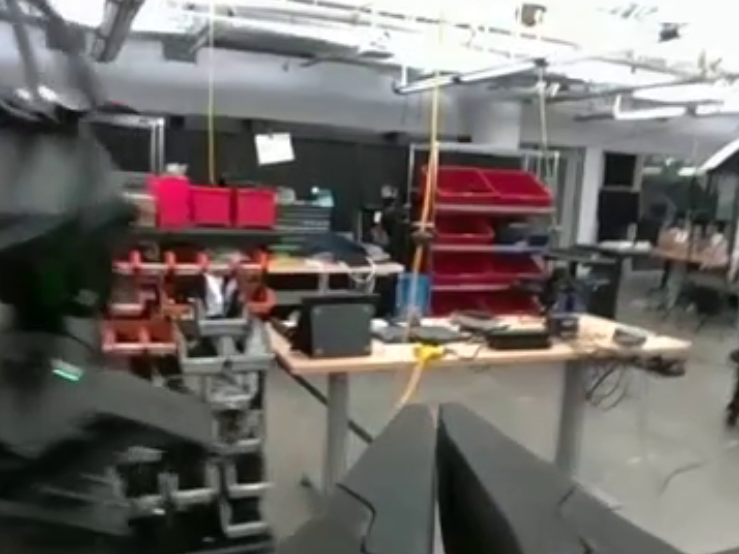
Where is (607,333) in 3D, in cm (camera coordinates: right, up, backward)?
(106.7, -25.8, -297.9)

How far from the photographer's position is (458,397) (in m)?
4.226

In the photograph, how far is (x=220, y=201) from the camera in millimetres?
2163

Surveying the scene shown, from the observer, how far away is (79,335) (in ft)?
1.020

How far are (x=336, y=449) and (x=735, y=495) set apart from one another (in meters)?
1.931

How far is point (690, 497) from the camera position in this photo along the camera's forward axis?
3.042 m

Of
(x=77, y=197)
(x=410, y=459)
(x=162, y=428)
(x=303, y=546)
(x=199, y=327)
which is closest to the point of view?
(x=303, y=546)

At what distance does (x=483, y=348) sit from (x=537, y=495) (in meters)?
2.605

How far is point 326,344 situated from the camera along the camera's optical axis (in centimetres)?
234.5

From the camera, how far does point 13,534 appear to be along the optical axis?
0.819 feet

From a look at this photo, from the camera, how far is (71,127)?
310mm

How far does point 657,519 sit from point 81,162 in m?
3.091

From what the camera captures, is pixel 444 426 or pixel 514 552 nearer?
pixel 514 552

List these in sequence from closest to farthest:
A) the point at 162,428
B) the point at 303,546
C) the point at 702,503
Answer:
the point at 303,546, the point at 162,428, the point at 702,503

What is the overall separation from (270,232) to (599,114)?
4.566m

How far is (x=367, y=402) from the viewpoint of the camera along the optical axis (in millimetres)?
4105

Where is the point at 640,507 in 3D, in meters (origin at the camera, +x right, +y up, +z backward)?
(1.219, -1.039, -2.931)

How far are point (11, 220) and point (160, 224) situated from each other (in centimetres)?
189.5

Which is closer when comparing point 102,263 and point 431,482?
point 431,482

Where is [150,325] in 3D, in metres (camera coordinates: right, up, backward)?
(-0.711, -0.159, -2.140)

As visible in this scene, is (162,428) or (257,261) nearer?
(162,428)

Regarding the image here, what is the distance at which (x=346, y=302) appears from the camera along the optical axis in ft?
7.800

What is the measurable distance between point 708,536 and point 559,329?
104.7 cm
